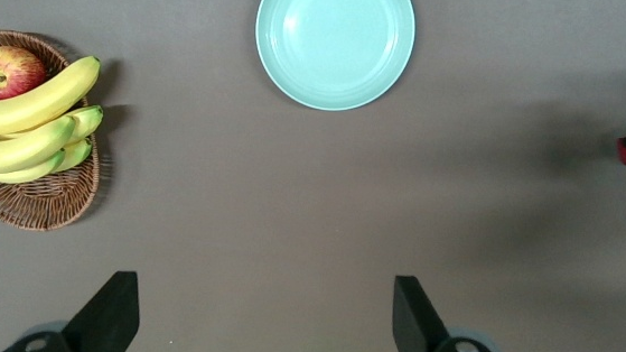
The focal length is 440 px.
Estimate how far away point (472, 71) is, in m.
0.570
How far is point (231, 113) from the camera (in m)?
0.596
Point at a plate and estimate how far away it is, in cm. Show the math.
Location: (336, 15)
Endpoints: (255, 29), (413, 29)
Apparent span = 413 - 255 = 158 px
Physical span ≈ 19.9 cm
Distance = focal length · physical span / apparent span = 440 · 19.9 / 158 = 55.4 cm
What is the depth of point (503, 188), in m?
0.603
